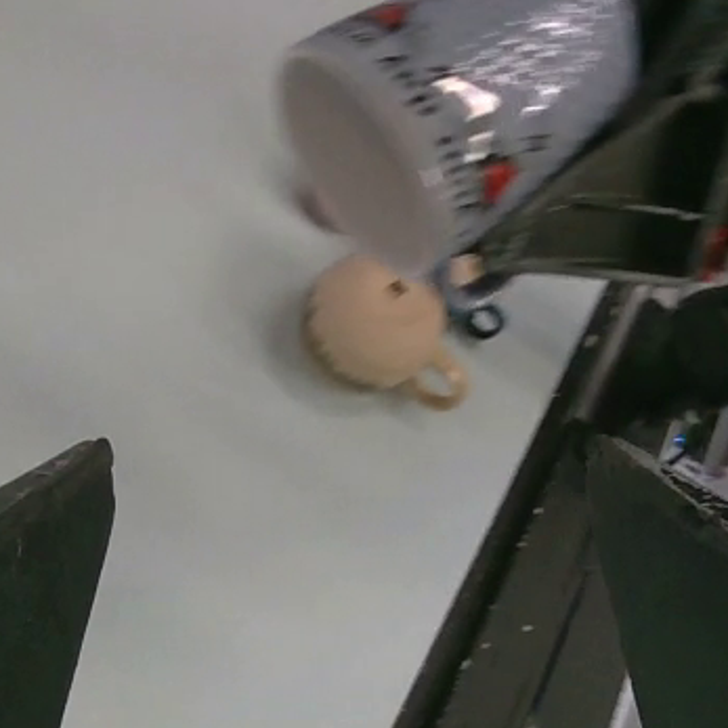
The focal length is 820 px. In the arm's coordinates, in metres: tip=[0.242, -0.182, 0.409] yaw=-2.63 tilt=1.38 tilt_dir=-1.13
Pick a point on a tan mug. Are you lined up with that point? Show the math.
Tan mug: pixel (376, 324)
Spot straight below the gripper: (109, 682)
Error right in the picture ~ 0.135 m
Error up in the picture ~ 0.220 m
Picture right, in the arm's axes = (cos(yaw), sin(yaw)) = (cos(-2.63), sin(-2.63)) = (-0.872, -0.490)
Picture up, in the arm's axes = (-sin(yaw), cos(yaw)) = (0.490, -0.872)
Move = error right * picture right + error up * picture up = 0.135 * (-0.872, -0.490) + 0.220 * (0.490, -0.872) = (-0.010, -0.258) m
Target = tip + move = (0.242, -0.182) + (-0.010, -0.258) = (0.232, -0.440) m
Distance to move = sqrt((-0.010)**2 + (-0.258)**2) = 0.258 m
Lined up (within 0.02 m)? 0.258 >= 0.02, so no
